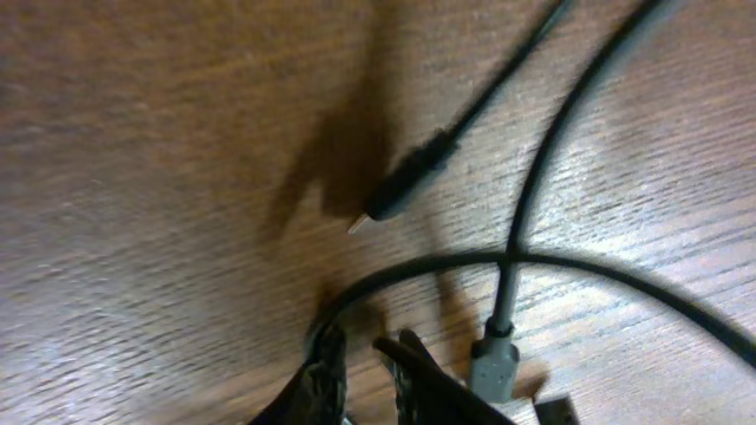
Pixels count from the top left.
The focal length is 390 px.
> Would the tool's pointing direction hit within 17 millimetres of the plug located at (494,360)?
no
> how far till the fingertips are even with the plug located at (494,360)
8 millimetres
